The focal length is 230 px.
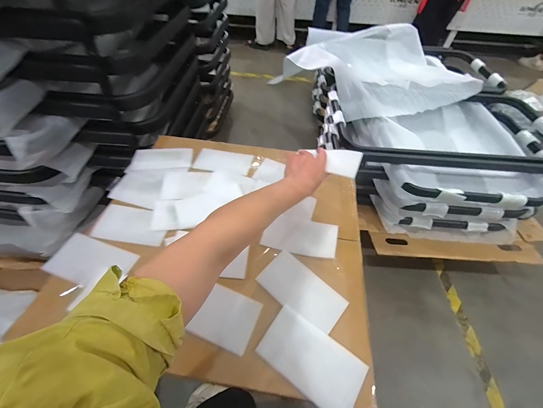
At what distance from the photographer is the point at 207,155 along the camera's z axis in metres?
0.62

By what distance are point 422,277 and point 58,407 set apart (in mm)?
1192

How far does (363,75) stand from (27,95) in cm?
135.0

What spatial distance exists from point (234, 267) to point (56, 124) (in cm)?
58.3

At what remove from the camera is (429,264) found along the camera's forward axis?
105.0cm

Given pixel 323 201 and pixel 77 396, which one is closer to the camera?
pixel 77 396

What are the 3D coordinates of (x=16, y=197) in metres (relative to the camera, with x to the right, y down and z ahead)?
(-0.712, -0.017, 0.652)

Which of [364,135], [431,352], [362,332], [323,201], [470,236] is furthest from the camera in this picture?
[364,135]

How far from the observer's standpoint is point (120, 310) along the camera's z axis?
0.603 ft

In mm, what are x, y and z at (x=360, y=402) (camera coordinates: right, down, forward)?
(119, 266, 313)

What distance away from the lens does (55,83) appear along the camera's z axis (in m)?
0.55

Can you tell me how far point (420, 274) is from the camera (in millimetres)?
1020

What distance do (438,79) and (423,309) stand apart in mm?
1400

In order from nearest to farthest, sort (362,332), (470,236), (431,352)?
(362,332)
(431,352)
(470,236)

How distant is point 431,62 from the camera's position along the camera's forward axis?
5.046 feet

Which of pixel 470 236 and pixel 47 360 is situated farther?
pixel 470 236

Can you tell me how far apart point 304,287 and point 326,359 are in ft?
0.35

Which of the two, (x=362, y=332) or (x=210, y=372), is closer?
(x=210, y=372)

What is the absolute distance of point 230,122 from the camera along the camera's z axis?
1718 mm

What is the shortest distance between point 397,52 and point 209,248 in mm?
1968

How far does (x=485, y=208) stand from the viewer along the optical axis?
89.8cm

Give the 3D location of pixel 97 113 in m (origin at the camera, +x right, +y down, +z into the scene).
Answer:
(-0.452, -0.234, 0.608)

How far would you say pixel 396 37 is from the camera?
5.163 feet
